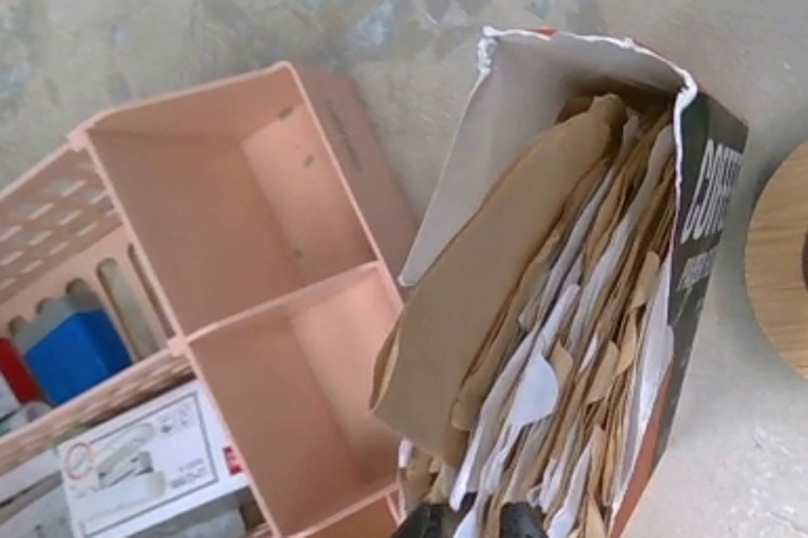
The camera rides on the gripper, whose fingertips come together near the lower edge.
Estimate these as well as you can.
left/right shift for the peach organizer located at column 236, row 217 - Left 109mm.
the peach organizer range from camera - 342mm.
